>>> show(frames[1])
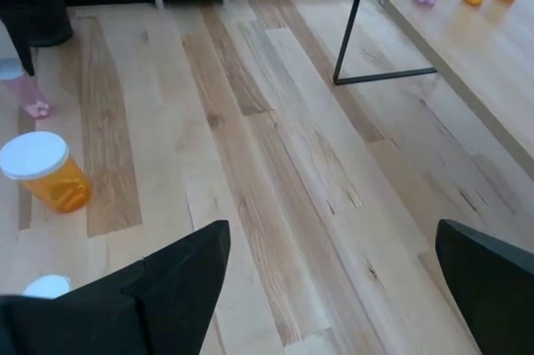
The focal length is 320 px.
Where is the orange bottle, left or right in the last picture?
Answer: left
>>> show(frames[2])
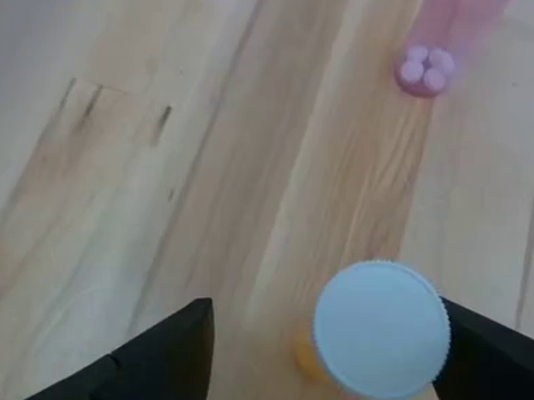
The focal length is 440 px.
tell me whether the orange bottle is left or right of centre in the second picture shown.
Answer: right
